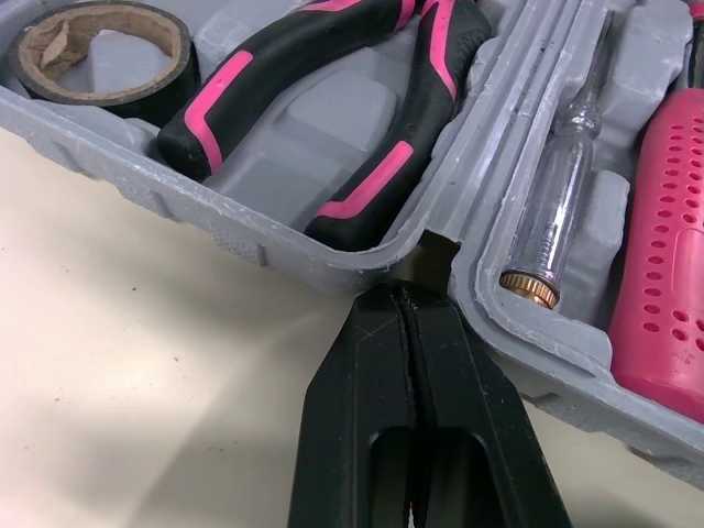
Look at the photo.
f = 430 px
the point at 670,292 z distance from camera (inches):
4
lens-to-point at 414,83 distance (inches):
5
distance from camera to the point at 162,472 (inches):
3
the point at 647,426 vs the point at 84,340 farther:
point at 84,340
